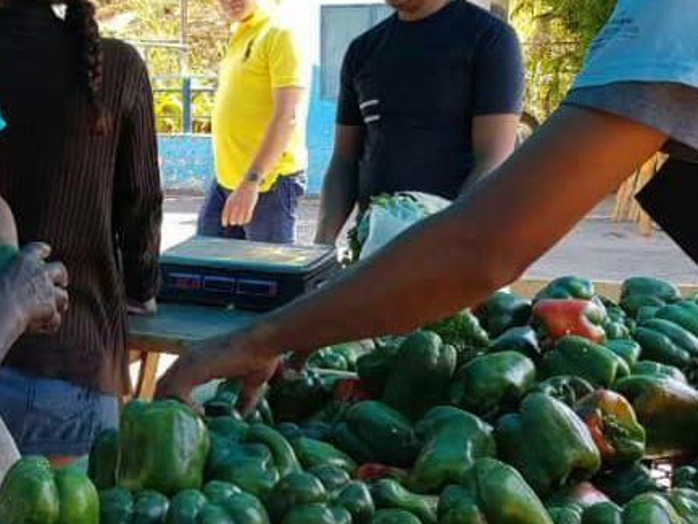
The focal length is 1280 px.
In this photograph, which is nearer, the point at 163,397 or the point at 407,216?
the point at 163,397

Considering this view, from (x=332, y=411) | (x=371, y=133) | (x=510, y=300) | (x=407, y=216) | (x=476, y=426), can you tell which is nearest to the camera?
(x=476, y=426)

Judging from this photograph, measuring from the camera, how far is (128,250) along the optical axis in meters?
4.01

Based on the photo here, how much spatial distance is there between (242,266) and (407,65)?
123 centimetres

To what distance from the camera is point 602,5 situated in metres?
17.7

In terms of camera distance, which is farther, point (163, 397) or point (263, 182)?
point (263, 182)

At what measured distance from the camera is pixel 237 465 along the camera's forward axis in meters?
2.03

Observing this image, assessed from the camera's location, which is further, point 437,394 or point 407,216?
point 407,216

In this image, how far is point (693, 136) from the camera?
1.81 meters

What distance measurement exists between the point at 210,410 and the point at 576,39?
1620cm

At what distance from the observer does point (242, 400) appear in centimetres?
259

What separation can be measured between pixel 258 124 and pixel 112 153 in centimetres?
291

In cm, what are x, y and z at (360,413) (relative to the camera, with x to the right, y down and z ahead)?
(2, 30, 251)

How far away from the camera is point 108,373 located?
12.4 ft

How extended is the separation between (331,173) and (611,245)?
31.7ft

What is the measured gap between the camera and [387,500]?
202cm

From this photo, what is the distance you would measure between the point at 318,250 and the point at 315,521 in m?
2.59

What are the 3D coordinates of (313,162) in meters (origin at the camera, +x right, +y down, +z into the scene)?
(-0.53, -1.46, 18.76)

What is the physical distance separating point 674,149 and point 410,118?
3.14m

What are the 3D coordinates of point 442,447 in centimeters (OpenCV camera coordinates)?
(16, 32, 222)

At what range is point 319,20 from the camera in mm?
17676

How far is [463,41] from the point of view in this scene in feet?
16.1

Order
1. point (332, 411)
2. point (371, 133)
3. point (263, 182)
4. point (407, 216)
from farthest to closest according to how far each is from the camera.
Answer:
point (263, 182), point (371, 133), point (407, 216), point (332, 411)
